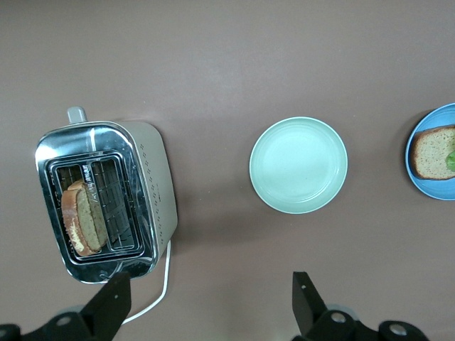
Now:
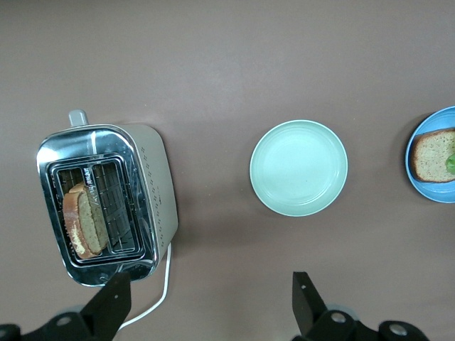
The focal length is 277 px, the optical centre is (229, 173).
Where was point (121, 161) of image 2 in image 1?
[120, 158]
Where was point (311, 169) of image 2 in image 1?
[311, 166]
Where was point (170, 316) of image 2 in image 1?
[170, 313]
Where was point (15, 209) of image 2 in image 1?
[15, 207]
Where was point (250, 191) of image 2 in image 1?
[250, 188]
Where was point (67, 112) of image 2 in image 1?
[65, 109]
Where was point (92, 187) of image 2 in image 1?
[90, 184]
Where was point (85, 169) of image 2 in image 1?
[84, 166]
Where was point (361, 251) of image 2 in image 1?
[361, 249]
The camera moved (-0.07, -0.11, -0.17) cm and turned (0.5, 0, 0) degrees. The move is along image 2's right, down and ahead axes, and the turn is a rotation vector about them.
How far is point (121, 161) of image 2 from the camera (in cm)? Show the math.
Match in image 1: (120, 158)
Lens distortion: small
Without the rotation = (120, 158) rotated by (-0.5, 0, 0) degrees = (120, 160)
Shift in x = 120 − 121 = -1 px, too small to triangulate
Depth by eye ≈ 39.7 cm
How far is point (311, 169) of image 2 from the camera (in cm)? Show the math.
Match in image 1: (311, 166)
Lens distortion: small
Without the rotation = (311, 166) rotated by (-0.5, 0, 0) degrees = (311, 168)
Shift in y = 168 − 169 = -1 px, too small to triangulate
Depth by eye ≈ 57.5 cm
